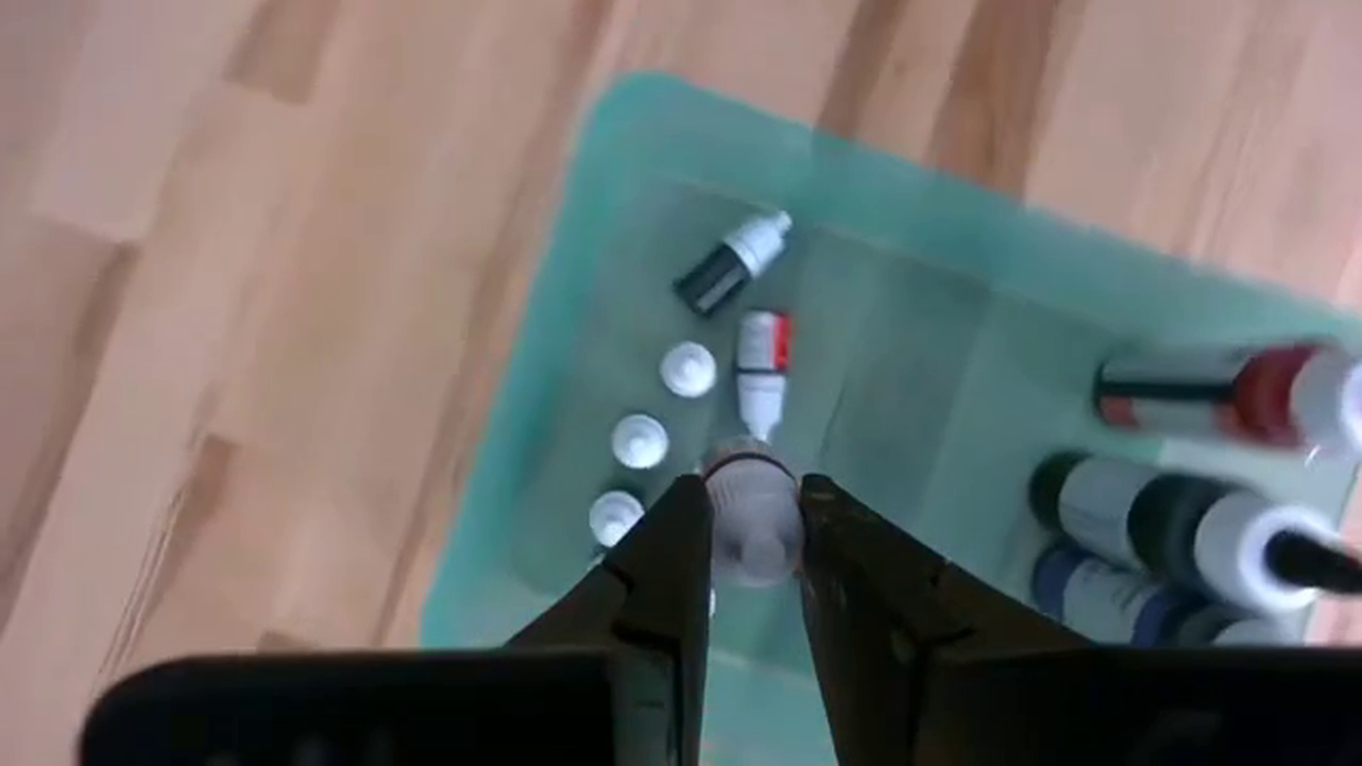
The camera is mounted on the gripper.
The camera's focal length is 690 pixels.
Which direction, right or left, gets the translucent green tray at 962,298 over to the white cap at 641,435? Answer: left
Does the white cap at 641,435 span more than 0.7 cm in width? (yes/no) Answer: yes
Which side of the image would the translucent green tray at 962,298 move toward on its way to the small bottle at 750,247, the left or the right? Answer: left
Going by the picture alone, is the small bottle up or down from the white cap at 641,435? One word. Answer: up
